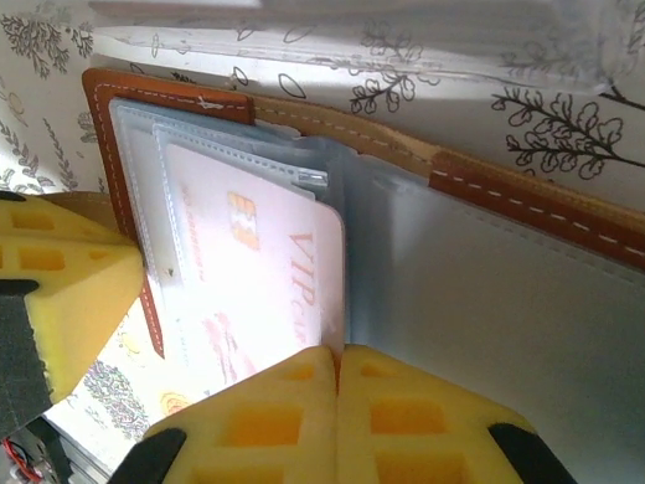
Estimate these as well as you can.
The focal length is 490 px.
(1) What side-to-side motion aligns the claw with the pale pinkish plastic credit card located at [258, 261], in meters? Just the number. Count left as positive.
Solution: 0.016
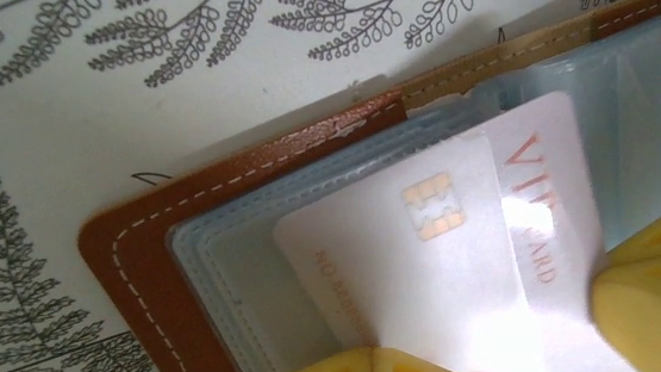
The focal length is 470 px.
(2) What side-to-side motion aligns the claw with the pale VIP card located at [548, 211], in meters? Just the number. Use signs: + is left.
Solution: -0.033
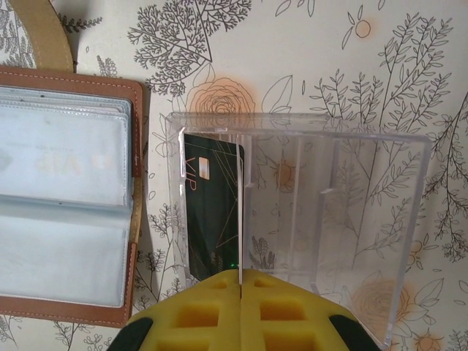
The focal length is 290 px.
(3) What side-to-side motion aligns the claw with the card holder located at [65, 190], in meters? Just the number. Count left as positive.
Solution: 0.104
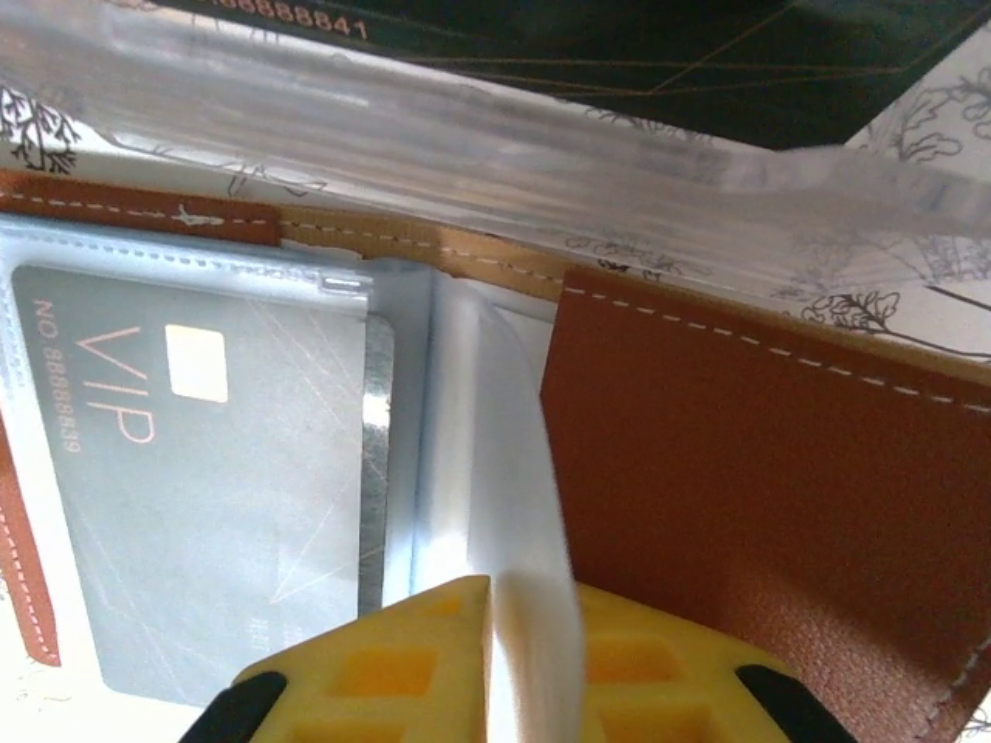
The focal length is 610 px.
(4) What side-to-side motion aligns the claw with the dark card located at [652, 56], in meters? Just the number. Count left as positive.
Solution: -0.018
